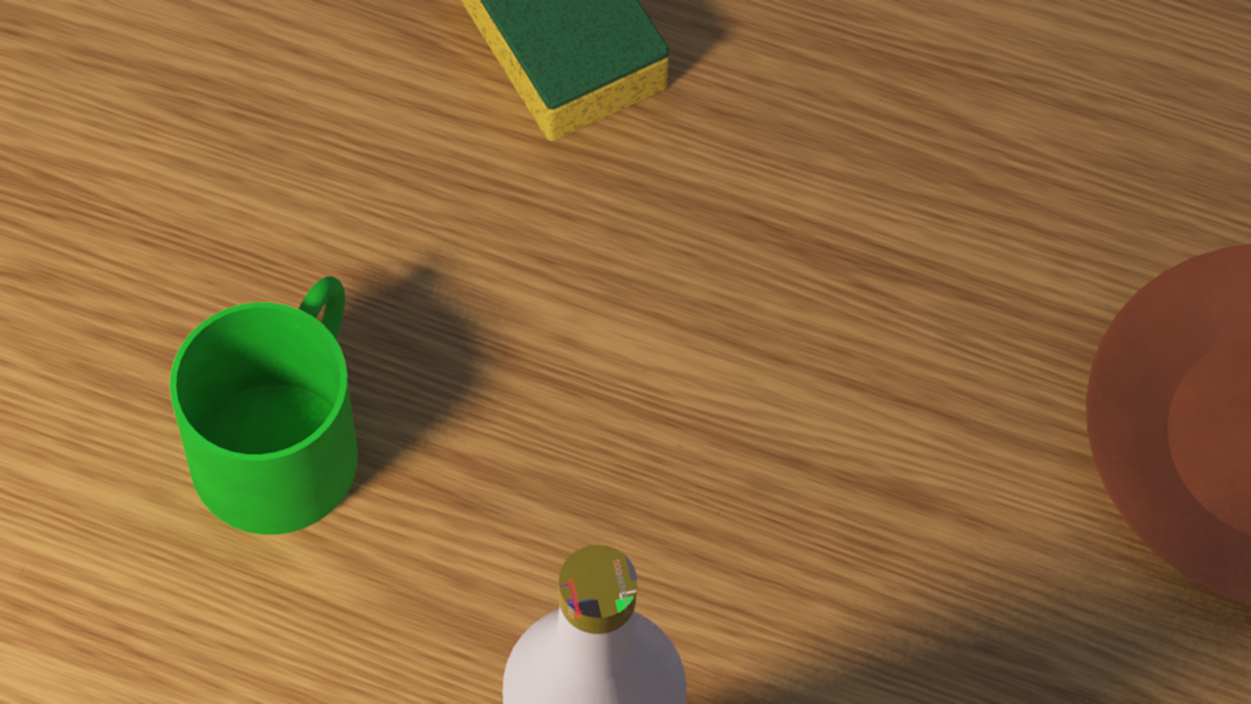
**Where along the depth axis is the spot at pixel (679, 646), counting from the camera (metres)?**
It's 1.49m away.

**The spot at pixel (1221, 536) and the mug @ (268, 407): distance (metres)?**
It comes to 0.47m.

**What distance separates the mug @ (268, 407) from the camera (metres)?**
Roughly 1.54m from the viewpoint.

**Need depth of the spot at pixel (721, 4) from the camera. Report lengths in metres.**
Somewhere near 1.66m.

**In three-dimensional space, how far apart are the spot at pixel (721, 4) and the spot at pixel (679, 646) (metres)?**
I get 0.37m.

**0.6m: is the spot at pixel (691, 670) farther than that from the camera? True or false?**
true

